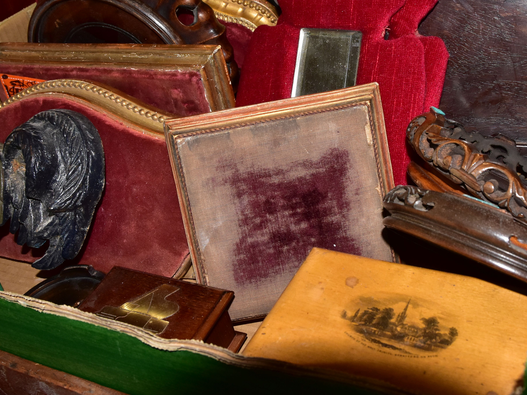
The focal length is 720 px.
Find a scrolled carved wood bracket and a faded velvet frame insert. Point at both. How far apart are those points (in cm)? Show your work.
Scrolled carved wood bracket: at (511, 248), depth ≈ 45.1 cm
Faded velvet frame insert: at (280, 189), depth ≈ 59.2 cm
Gap across the image ≈ 15.5 cm
Depth gap = 59.2 - 45.1 = 14.1 cm
Total distance = √(gap across the image² + depth gap²) = √(15.5² + 14.1²) = 21.0 cm
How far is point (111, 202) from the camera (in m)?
0.657
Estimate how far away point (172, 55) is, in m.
0.648
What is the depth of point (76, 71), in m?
0.690
